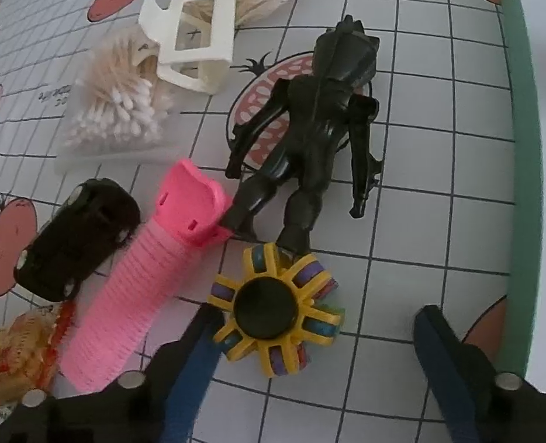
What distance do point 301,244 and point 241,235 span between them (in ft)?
0.096

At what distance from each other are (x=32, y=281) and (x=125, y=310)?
0.056m

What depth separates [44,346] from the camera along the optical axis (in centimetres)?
14.5

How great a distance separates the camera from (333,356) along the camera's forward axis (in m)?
0.124

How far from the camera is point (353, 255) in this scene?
0.133 metres

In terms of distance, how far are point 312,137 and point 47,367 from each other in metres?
0.166

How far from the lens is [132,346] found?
0.134 meters

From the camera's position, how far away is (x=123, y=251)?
6.31 inches

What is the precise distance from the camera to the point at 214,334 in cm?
9.8

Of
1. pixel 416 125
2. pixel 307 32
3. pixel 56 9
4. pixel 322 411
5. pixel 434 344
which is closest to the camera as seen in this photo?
pixel 434 344

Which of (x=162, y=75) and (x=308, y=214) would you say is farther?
(x=162, y=75)

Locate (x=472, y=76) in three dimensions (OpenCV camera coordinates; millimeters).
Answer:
(92, -69, 140)

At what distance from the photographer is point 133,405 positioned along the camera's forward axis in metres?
0.070

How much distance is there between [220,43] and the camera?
0.481 feet

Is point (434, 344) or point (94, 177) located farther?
point (94, 177)

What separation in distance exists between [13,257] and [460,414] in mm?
241

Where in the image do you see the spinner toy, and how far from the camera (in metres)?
[275,310], 0.093 metres

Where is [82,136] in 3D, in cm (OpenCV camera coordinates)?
(-10.1, -4.3, 16.5)
